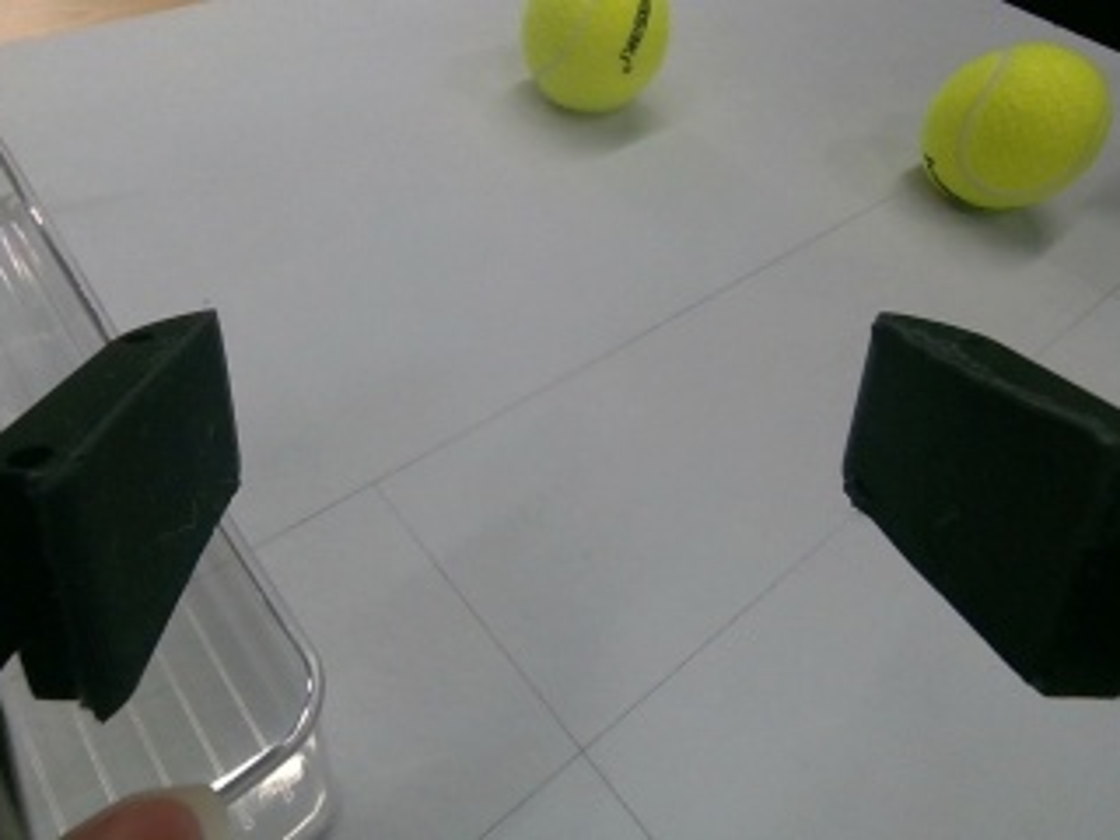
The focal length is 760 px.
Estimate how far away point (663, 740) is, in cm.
18.4
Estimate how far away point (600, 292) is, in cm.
28.3
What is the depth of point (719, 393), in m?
0.258
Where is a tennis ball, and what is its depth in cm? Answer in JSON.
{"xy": [1016, 127], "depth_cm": 30.2}
